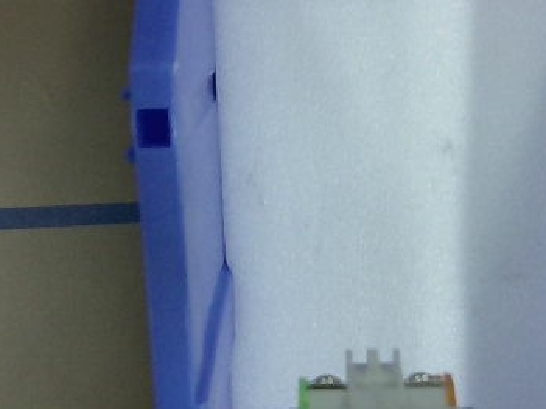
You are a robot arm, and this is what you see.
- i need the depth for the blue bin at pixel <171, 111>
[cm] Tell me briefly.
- Estimated at 20.8 centimeters.
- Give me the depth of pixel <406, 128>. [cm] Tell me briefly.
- About 30.4 centimeters from the camera.
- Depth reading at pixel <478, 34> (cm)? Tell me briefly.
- Depth: 29.5 centimeters.
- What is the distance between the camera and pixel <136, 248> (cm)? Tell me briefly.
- That's 34.3 centimeters.
